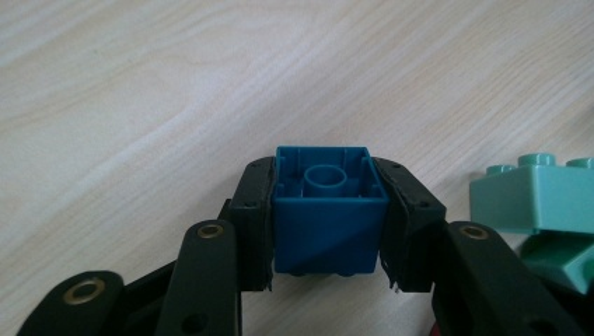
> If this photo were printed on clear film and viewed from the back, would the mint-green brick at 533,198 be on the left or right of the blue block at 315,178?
Left
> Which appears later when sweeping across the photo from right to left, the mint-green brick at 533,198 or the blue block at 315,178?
The blue block
